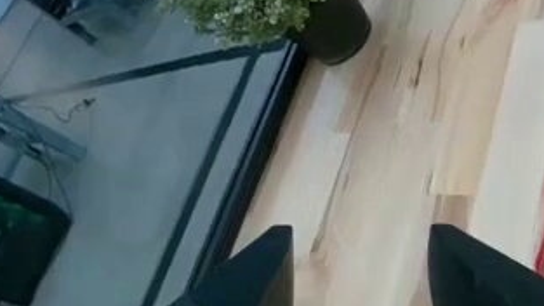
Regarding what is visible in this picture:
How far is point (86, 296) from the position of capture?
92.06 inches

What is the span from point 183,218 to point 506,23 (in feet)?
6.025

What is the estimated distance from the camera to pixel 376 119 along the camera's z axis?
0.479 meters

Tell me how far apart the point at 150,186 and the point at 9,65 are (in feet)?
9.687

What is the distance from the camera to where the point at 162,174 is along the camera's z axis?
7.938ft

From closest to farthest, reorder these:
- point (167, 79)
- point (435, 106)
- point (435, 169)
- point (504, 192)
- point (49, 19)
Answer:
point (504, 192), point (435, 169), point (435, 106), point (167, 79), point (49, 19)

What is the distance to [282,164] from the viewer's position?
534 millimetres

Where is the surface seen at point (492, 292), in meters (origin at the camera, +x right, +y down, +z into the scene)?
(0.030, 0.019, 0.074)

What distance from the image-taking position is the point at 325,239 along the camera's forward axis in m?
0.449

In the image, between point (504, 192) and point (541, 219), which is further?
point (504, 192)

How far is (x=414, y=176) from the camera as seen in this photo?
16.49 inches

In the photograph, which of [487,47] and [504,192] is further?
[487,47]

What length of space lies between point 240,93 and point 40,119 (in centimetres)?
198.9

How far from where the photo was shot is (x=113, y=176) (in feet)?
8.877

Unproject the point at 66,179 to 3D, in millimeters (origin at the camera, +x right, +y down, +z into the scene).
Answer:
(-1075, 143, 3052)

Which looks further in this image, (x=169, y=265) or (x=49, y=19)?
(x=49, y=19)

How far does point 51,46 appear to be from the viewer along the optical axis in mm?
4457

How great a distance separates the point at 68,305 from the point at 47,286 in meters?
0.265

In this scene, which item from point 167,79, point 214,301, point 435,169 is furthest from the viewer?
point 167,79

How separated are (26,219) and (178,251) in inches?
35.61

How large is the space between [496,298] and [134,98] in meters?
3.047

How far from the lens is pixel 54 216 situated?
264.8 centimetres

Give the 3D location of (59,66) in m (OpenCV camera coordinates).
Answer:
(-1.484, -0.605, 4.077)
